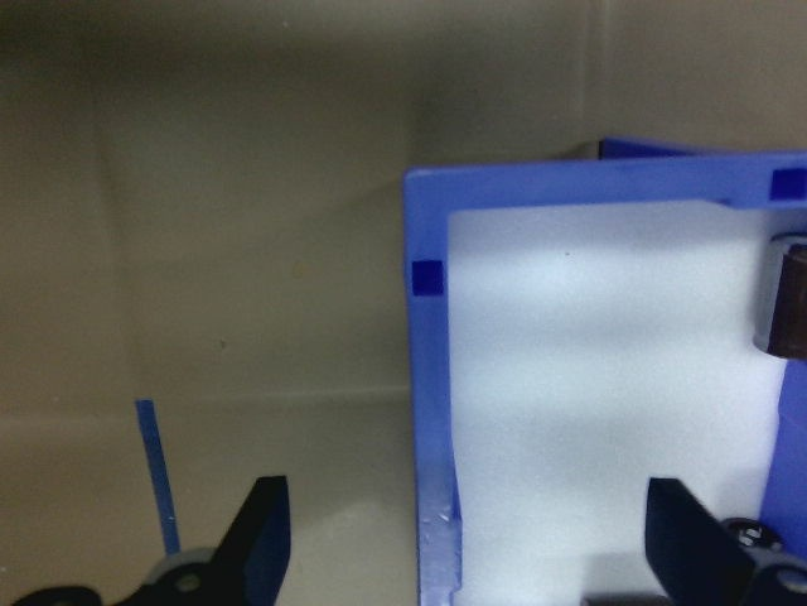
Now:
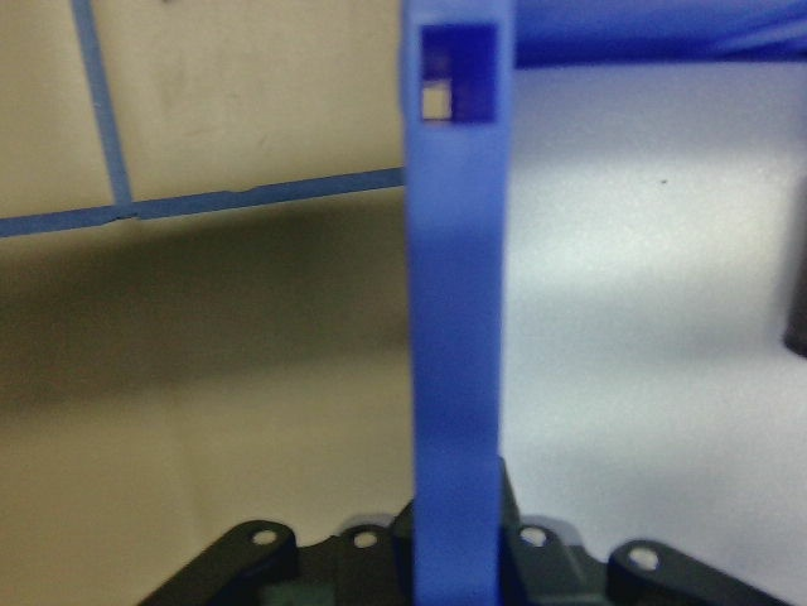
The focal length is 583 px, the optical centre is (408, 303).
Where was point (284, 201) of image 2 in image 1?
out of view
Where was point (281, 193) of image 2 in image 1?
out of view
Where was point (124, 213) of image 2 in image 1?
out of view
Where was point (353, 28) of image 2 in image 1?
out of view
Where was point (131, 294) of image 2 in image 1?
out of view
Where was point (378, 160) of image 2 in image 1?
out of view
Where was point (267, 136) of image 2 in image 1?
out of view
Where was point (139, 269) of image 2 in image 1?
out of view
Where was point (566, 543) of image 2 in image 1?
on the gripper
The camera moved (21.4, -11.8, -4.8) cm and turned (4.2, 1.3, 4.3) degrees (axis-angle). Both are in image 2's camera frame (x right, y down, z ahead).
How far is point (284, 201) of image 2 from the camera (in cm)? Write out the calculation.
In image 1: out of view, so can't triangulate
Depth by eye: about 31.1 cm
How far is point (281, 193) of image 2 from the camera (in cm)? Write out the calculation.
In image 1: out of view, so can't triangulate
Depth by eye: about 31.1 cm
